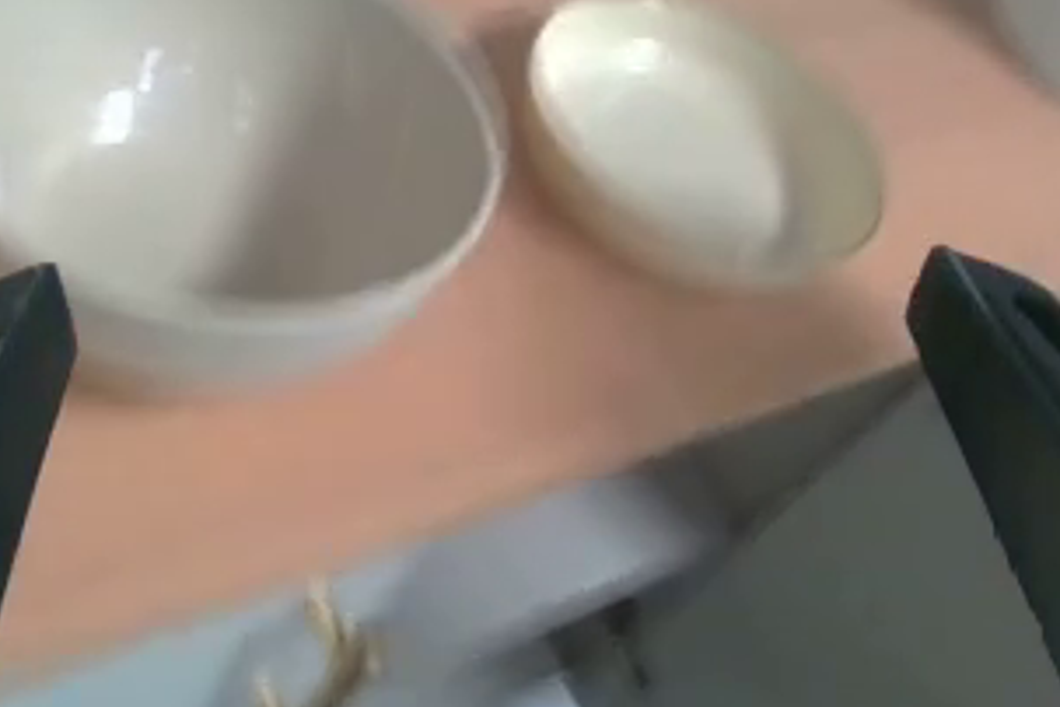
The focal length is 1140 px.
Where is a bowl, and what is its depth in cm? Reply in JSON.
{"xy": [708, 162], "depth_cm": 42.7}
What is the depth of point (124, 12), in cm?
30.2
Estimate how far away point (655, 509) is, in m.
0.807
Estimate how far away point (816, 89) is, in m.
0.453
